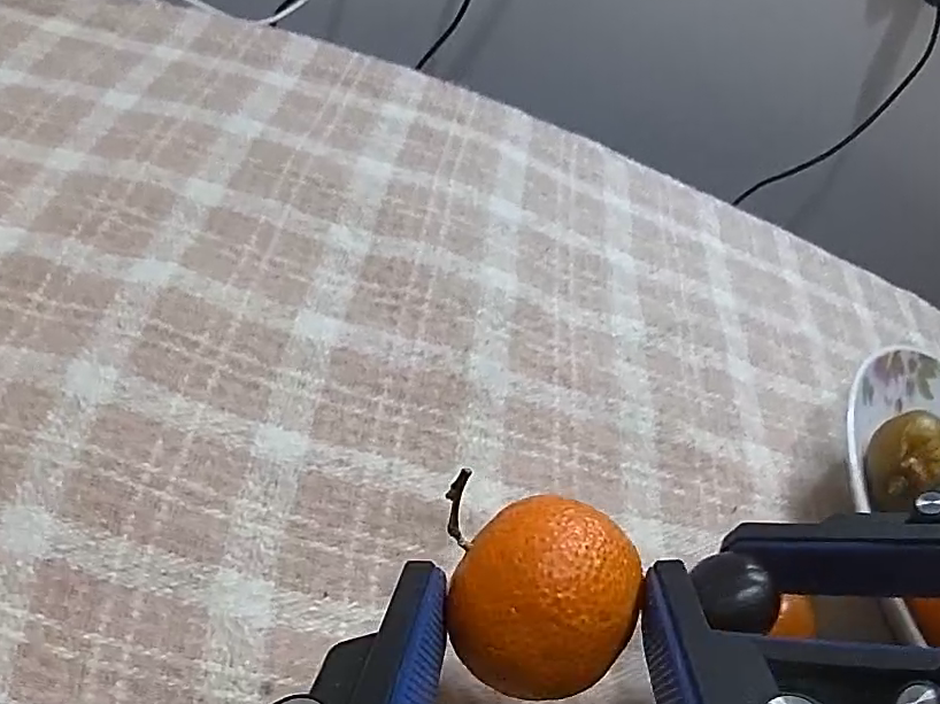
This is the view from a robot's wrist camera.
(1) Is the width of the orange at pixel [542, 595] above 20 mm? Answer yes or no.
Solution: yes
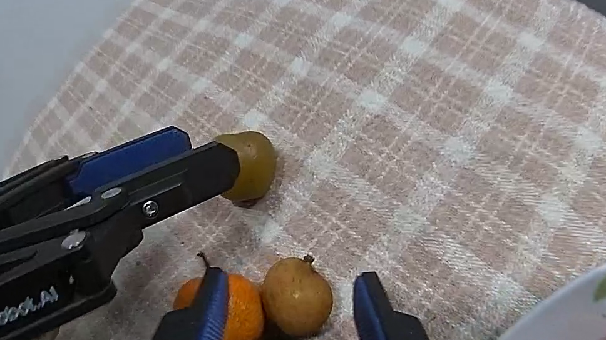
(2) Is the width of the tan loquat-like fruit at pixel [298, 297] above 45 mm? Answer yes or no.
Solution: no
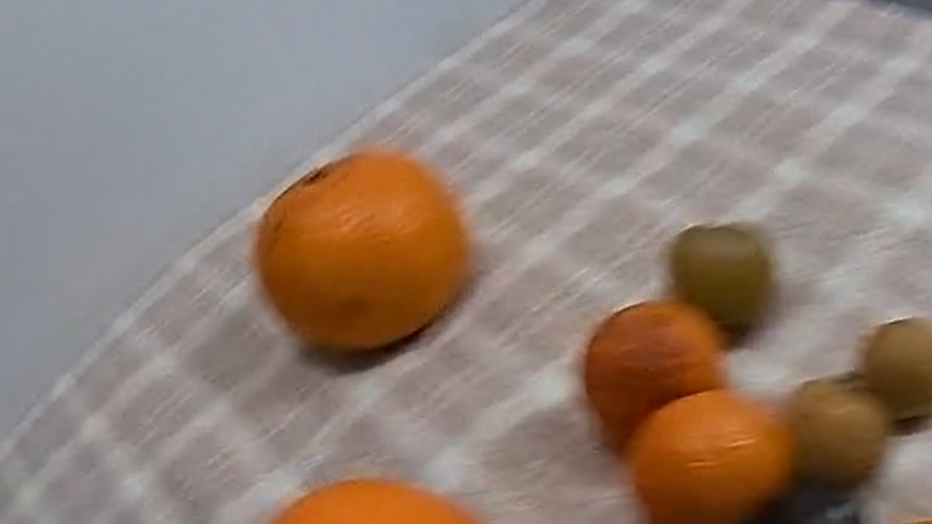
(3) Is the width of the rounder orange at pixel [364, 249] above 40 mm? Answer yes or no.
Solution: yes
